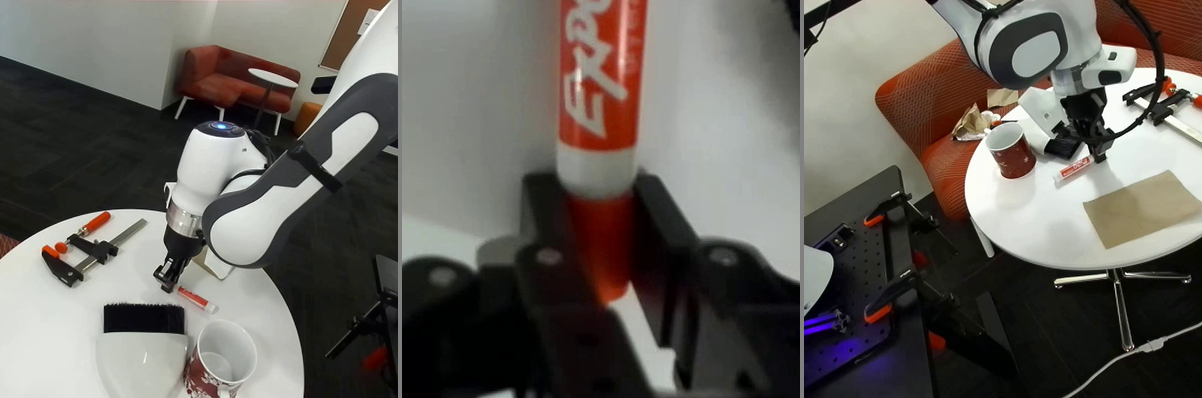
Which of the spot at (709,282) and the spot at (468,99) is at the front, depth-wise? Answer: the spot at (709,282)
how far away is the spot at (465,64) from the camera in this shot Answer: 15.7 cm
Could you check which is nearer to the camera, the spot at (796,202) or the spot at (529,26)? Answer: the spot at (529,26)
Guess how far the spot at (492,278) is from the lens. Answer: 12.9 cm
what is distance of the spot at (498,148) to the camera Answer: 16.7 cm
